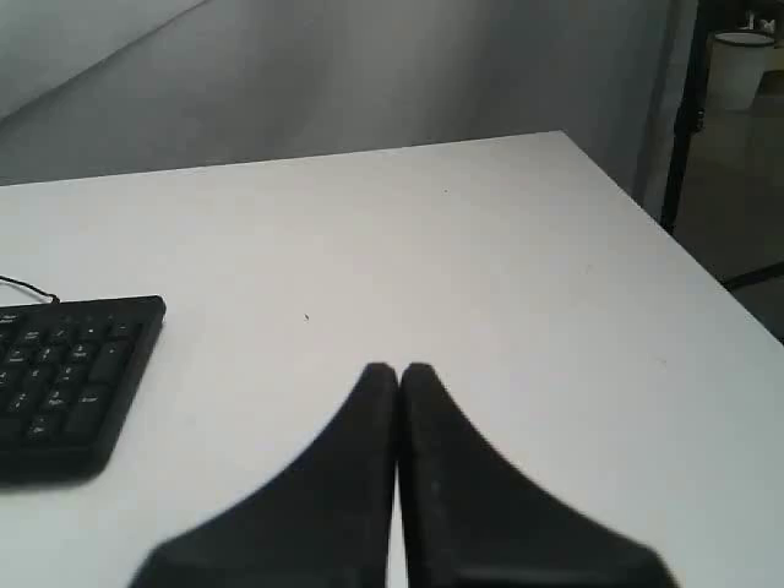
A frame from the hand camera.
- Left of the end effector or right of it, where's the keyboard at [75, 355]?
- Left
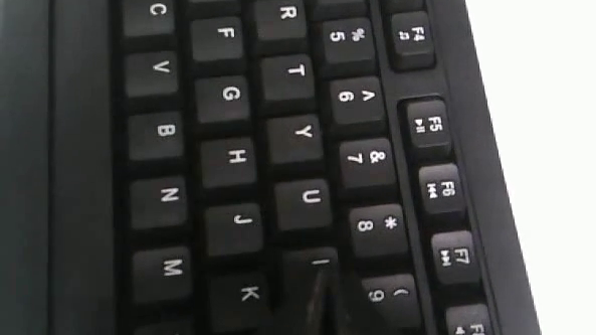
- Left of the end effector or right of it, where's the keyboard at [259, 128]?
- Left
